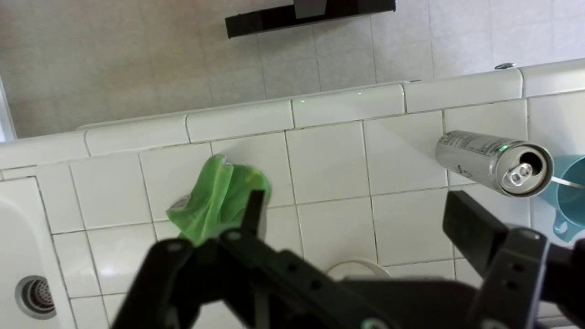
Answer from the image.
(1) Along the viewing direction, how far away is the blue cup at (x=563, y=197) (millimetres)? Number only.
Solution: 460
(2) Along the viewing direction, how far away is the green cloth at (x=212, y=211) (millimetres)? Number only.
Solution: 459
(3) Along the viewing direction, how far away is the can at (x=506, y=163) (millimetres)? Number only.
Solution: 320
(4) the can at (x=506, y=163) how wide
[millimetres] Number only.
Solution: 56
